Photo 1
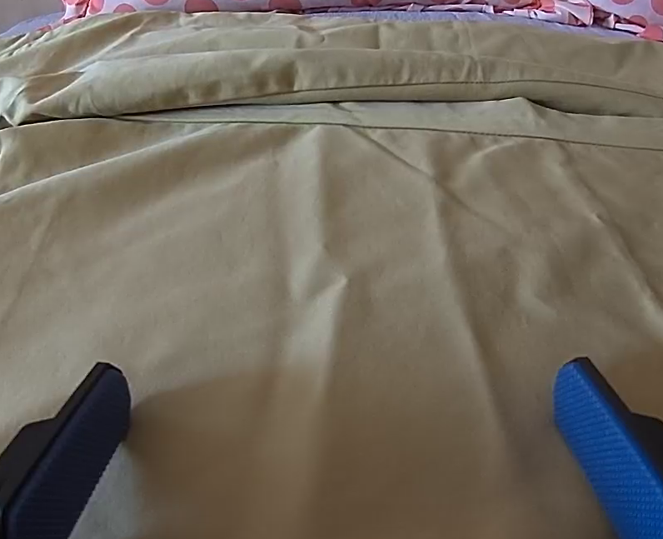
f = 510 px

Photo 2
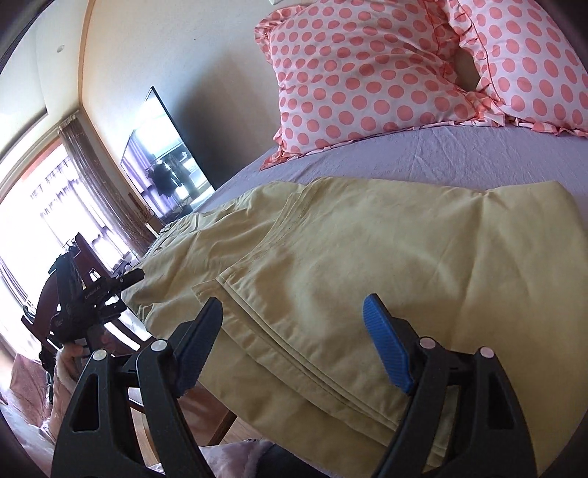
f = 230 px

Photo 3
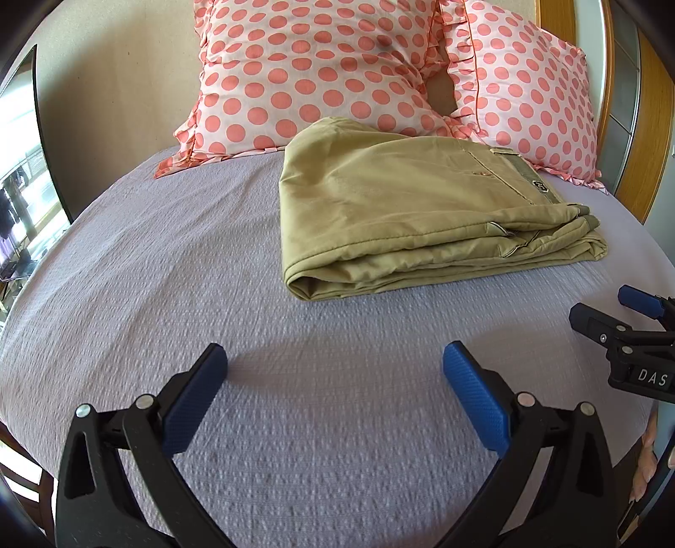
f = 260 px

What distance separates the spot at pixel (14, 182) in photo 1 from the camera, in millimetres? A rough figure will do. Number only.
182
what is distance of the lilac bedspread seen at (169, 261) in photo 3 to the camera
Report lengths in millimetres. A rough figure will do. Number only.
154
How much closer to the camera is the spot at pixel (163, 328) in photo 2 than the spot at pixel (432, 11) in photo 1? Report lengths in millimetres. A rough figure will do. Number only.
202
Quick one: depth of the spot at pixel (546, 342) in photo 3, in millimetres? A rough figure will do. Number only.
111
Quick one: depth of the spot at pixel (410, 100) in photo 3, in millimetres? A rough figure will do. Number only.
320
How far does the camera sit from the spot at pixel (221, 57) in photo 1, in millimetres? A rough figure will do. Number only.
219
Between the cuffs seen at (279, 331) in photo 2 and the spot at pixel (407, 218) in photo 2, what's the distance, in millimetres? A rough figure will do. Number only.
127
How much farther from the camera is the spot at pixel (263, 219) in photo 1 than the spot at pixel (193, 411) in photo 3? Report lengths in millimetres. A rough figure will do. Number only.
96
